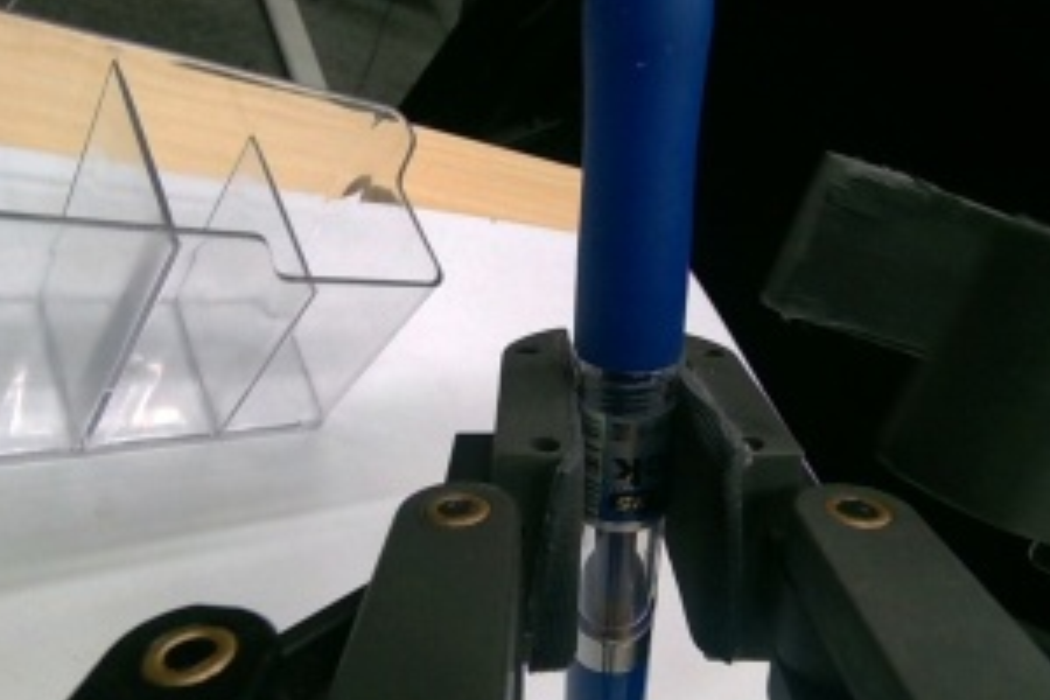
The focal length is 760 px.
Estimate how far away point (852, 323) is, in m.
0.120
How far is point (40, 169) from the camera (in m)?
0.192
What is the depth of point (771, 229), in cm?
113.1
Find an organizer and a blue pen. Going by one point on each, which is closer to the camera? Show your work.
Organizer: at (155, 267), depth ≈ 16.9 cm
Blue pen: at (649, 8), depth ≈ 7.8 cm
Compare the depths: 7.8 < 16.9
Closer: blue pen
